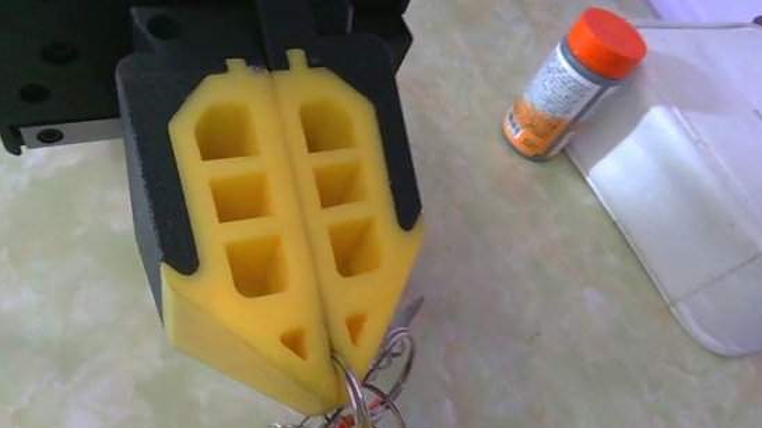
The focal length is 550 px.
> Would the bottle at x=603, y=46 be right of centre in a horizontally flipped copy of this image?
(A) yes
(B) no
B
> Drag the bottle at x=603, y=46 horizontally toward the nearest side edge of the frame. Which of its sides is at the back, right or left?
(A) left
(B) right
A
